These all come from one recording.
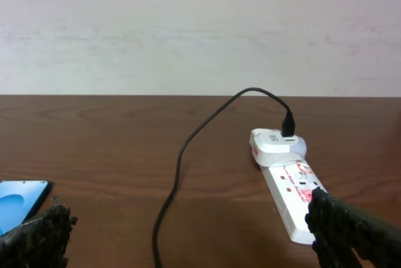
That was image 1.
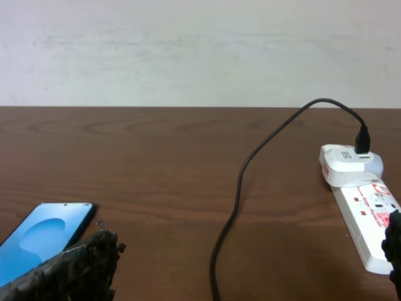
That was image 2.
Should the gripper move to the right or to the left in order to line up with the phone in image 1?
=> left
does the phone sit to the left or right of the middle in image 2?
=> left
